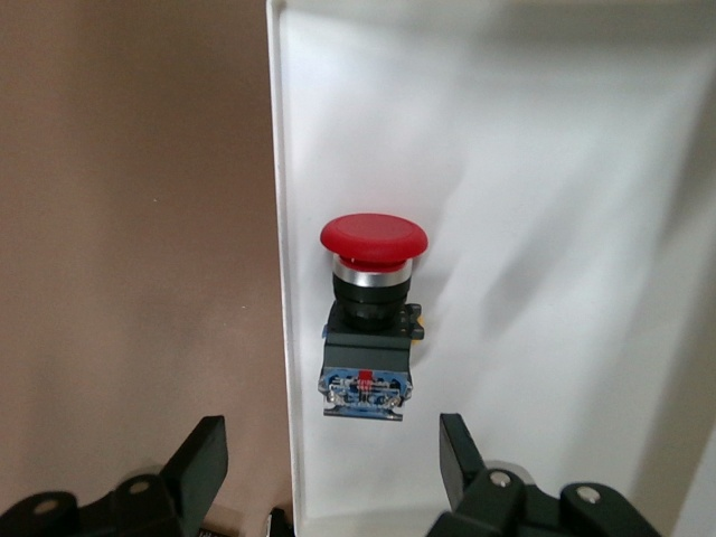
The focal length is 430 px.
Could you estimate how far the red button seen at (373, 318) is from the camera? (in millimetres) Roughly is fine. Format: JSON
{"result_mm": 169}

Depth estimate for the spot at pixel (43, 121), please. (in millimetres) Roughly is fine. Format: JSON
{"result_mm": 314}

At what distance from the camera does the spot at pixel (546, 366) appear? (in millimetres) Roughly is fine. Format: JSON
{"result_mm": 258}

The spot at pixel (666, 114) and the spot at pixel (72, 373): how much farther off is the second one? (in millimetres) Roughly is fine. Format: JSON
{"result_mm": 183}

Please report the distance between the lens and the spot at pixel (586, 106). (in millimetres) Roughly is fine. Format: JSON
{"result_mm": 207}

